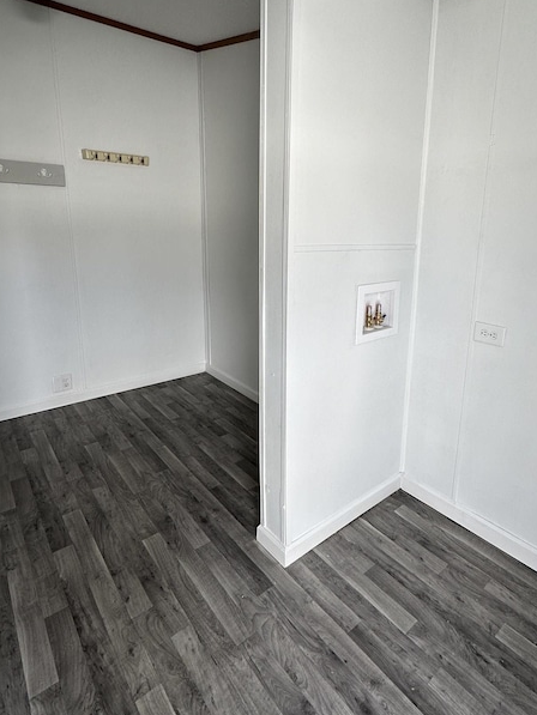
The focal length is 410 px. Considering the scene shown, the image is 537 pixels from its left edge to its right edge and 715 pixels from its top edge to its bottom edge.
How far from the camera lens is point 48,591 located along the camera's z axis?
6.21ft

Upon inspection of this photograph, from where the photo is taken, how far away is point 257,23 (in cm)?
246

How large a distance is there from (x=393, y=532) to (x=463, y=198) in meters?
1.65

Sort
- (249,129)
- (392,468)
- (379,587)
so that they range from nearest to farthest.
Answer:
(379,587) → (392,468) → (249,129)

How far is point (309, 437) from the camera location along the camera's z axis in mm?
1828

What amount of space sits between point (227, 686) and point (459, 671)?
0.79 meters

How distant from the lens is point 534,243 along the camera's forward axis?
154cm

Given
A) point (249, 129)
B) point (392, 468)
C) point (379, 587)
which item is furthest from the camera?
point (249, 129)

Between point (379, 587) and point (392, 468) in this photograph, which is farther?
point (392, 468)

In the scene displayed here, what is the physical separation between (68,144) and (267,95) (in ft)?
6.63

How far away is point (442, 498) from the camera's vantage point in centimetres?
217

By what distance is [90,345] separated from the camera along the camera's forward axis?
330 cm

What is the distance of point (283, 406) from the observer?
1.72 metres

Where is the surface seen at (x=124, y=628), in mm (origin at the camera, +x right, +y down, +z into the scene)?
(-506, 967, 1724)

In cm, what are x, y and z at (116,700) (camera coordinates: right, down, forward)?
(-45, 104, 150)

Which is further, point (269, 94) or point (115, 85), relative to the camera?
point (115, 85)

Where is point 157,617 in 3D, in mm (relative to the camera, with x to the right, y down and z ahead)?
(-396, 957, 1756)

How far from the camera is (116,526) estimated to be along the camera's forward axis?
2208 mm

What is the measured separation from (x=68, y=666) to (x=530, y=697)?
1.53 metres

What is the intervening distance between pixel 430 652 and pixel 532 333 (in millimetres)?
1263

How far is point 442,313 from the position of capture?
194cm

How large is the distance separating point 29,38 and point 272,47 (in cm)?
209

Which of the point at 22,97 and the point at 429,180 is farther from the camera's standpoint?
the point at 22,97
